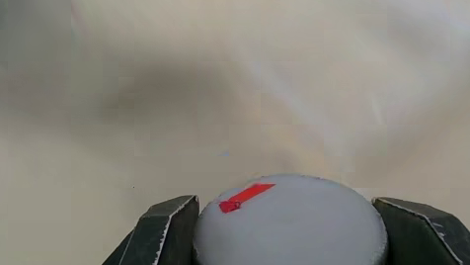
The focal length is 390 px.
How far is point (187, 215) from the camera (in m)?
0.09
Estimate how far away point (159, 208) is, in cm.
8.8
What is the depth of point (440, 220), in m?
0.07
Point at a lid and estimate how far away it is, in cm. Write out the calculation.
Location: (288, 247)
Edge pixels: (195, 251), (386, 251)
Apparent span = 386 - 195 = 191 px
Physical span: about 4.3 cm
Distance from the camera = focal length * physical span / apparent span = 390 * 4.3 / 191 = 8.8 cm
